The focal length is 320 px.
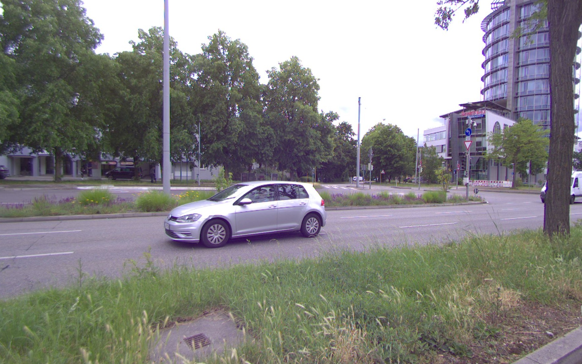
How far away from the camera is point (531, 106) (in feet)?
246

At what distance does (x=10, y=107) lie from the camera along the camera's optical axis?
20318 millimetres

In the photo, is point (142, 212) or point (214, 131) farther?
point (214, 131)

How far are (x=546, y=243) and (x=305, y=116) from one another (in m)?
27.8

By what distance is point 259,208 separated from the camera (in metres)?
7.53

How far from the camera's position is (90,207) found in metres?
11.8

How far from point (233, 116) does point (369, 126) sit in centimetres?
5213

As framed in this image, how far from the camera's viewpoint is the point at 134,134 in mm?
31348

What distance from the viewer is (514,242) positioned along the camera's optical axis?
6.21 meters

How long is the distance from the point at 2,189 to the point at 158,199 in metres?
13.0

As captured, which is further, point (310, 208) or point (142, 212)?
point (142, 212)

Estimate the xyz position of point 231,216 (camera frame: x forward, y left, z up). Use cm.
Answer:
(717, 135, -74)

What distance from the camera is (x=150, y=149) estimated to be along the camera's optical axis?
28770 millimetres

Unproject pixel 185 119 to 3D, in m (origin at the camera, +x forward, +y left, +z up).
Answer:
(30.40, 10.19, 5.74)

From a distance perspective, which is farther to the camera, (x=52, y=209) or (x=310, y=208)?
(x=52, y=209)

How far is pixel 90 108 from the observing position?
27.4m

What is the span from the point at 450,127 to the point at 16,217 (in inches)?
2831

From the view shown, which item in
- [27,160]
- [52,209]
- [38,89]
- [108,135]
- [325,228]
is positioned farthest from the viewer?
[27,160]

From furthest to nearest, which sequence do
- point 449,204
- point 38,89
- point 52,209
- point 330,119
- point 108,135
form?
point 330,119
point 108,135
point 38,89
point 449,204
point 52,209

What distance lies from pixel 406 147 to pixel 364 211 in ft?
168

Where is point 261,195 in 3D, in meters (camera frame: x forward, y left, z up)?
(7.70, 0.71, -0.32)

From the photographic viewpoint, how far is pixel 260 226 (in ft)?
24.7

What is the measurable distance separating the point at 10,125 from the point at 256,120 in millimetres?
19082
